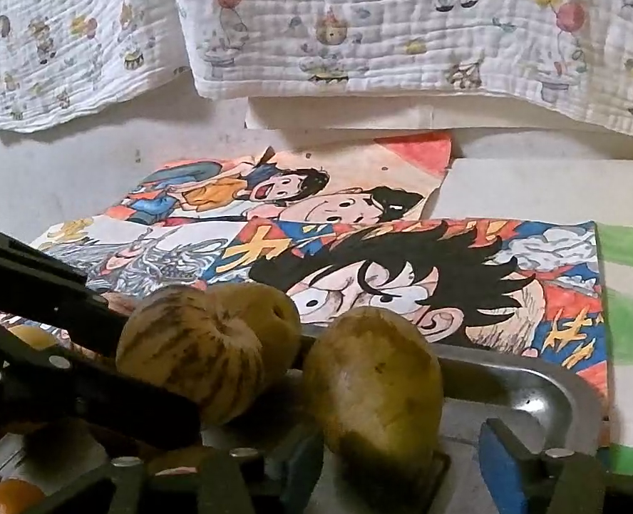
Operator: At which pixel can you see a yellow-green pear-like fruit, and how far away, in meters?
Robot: 373,395, 0.170 metres
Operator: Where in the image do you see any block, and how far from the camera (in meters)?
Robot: Not visible.
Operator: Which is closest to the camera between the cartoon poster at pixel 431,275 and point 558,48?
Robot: The cartoon poster at pixel 431,275.
